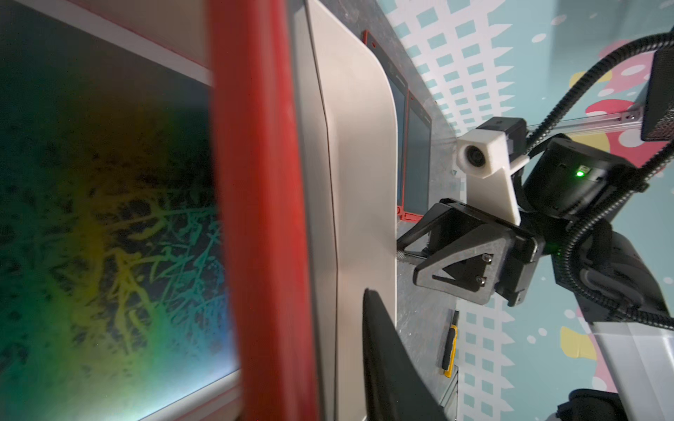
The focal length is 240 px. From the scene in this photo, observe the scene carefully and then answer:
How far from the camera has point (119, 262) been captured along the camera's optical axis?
0.12 meters

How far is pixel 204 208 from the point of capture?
6.21 inches

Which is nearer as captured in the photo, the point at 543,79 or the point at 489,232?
the point at 489,232

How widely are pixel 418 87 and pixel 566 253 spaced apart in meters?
0.41

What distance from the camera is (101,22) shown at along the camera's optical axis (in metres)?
0.12

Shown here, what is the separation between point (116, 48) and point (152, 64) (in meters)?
0.02

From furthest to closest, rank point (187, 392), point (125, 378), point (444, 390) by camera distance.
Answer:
point (444, 390)
point (187, 392)
point (125, 378)

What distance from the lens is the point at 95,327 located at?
11.4 cm

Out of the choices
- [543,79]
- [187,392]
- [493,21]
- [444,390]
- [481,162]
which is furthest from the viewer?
[444,390]

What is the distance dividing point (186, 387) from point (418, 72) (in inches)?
23.38

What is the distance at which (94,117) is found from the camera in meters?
0.12

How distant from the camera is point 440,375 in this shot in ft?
1.93

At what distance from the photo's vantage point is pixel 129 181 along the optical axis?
127 mm

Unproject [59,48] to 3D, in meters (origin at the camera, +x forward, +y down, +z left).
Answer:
(0.111, -0.070, 0.131)

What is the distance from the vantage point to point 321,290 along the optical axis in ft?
0.79

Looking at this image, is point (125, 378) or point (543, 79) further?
point (543, 79)

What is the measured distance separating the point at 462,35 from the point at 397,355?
0.52 metres

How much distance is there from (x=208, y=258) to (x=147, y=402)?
76 mm

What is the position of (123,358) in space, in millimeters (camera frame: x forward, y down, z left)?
(121, 73, 110)

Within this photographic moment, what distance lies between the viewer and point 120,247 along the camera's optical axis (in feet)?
0.40

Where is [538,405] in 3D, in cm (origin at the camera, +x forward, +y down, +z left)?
(65.5, 52.2, -56.2)

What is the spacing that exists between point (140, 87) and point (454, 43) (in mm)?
493

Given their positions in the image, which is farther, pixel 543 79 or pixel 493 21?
pixel 543 79
